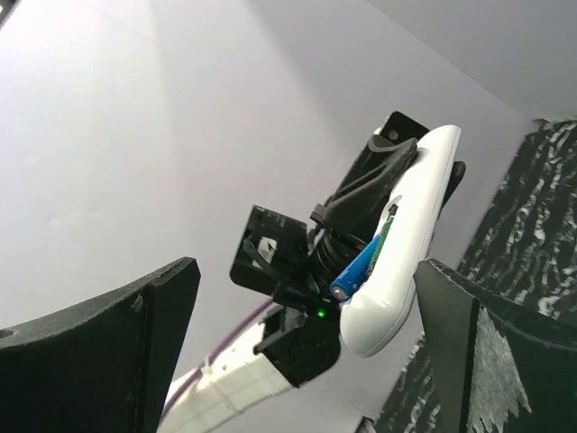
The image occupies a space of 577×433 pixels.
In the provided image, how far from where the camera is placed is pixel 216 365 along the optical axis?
0.389 meters

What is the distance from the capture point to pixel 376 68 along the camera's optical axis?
2.545ft

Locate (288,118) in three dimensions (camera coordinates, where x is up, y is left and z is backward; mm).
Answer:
(189, -3, -761)

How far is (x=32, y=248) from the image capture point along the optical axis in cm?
72.0

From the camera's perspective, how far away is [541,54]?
62.5cm

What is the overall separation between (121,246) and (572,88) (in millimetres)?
861

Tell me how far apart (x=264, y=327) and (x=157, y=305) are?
285 millimetres

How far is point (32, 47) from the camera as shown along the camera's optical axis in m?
0.705

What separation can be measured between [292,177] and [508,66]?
461 millimetres

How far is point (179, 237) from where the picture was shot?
749 mm

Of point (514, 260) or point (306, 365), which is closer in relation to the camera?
point (306, 365)

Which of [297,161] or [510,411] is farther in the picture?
[297,161]

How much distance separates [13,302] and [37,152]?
26.5 centimetres

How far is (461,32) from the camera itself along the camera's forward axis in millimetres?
698

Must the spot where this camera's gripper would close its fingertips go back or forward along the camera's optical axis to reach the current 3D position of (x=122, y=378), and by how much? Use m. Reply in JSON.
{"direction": "back", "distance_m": 0.053}

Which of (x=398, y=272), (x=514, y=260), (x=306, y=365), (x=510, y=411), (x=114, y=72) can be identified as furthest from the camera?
(x=114, y=72)

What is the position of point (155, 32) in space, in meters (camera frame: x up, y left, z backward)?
(0.332, 0.237, -0.727)

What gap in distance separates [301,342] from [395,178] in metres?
0.201

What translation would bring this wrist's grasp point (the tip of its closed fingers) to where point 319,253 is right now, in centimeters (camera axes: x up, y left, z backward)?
(-1.2, -2.1, -18.5)

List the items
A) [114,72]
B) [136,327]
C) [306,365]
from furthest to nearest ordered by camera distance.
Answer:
[114,72]
[306,365]
[136,327]

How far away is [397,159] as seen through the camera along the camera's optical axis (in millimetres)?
213

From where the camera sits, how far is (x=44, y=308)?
0.727 meters

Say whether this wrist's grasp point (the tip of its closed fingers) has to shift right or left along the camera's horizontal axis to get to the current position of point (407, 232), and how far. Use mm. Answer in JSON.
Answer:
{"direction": "right", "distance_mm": 44}

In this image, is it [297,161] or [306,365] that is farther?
[297,161]

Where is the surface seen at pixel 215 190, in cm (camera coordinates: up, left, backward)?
(4.8, 13.6, -75.2)

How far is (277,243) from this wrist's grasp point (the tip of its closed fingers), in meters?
0.184

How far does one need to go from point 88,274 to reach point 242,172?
0.330 m
